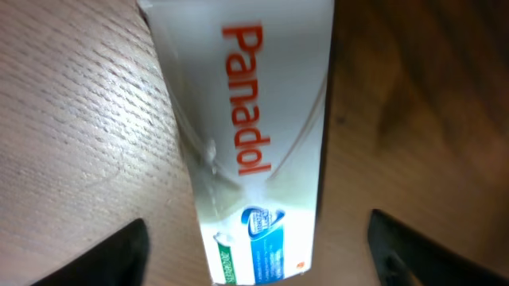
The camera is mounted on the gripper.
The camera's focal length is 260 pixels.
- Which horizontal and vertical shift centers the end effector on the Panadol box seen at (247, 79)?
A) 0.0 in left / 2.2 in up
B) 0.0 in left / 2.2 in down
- A)
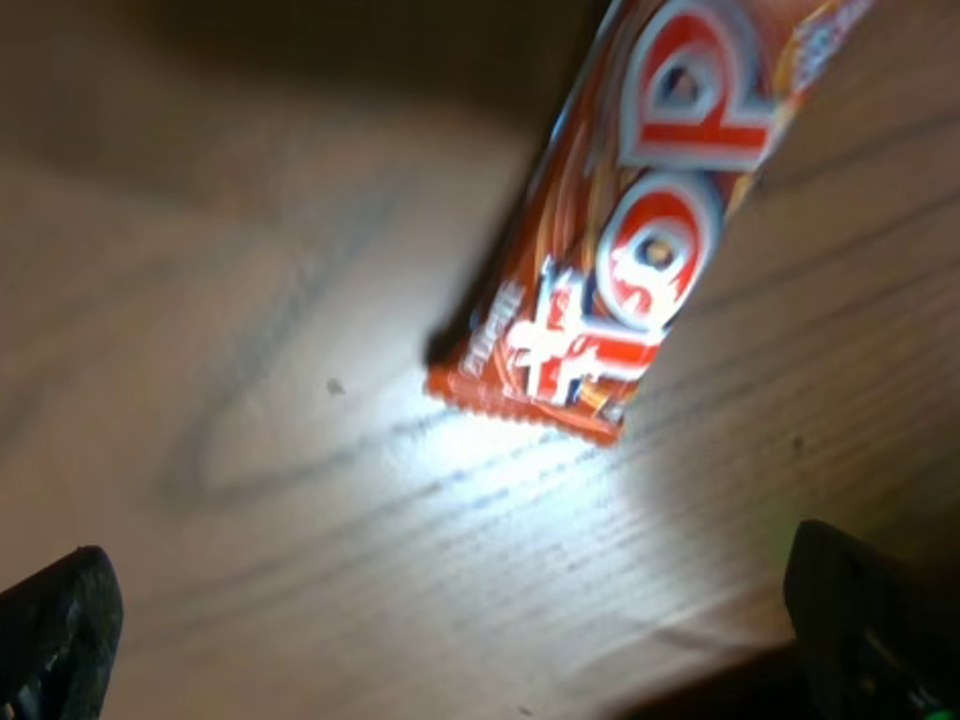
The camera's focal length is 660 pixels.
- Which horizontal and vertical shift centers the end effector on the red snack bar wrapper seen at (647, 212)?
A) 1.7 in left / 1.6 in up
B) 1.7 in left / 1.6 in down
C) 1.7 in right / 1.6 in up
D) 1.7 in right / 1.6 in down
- C)
